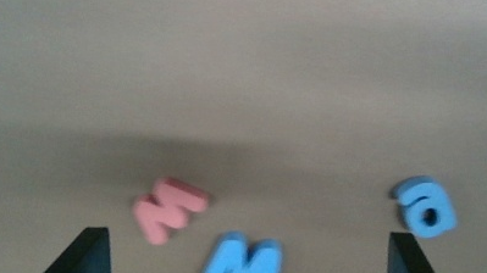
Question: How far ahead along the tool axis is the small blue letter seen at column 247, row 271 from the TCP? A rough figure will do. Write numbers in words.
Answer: eight centimetres

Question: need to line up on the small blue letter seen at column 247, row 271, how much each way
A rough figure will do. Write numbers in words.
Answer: one centimetre to the left, five centimetres down

